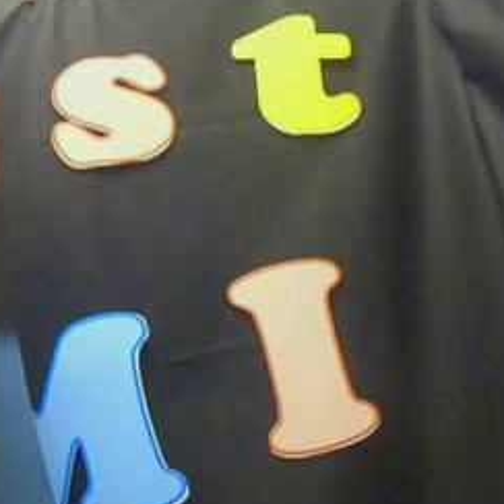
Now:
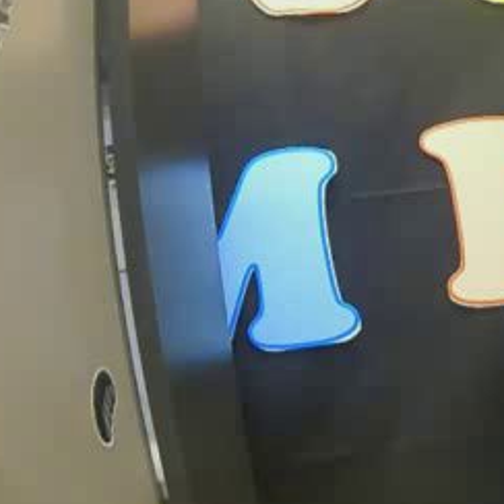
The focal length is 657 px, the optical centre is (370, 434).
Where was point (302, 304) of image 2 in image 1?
[129, 475]
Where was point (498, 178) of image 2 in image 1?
[307, 325]
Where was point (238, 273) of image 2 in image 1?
[62, 450]
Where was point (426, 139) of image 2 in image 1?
[233, 291]
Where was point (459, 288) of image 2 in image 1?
[279, 440]
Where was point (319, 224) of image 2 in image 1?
[136, 392]
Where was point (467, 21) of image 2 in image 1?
[269, 157]
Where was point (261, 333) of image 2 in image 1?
out of view
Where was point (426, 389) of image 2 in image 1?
out of view
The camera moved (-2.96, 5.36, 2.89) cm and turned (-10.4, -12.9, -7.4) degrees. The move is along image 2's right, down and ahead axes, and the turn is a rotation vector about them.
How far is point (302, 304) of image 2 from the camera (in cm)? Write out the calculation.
Match in image 1: (129, 475)
Lens distortion: too large to triangulate
Estimated depth ≈ 79.6 cm
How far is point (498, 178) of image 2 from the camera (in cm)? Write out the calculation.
Match in image 1: (307, 325)
Lens distortion: too large to triangulate
Estimated depth ≈ 77.6 cm
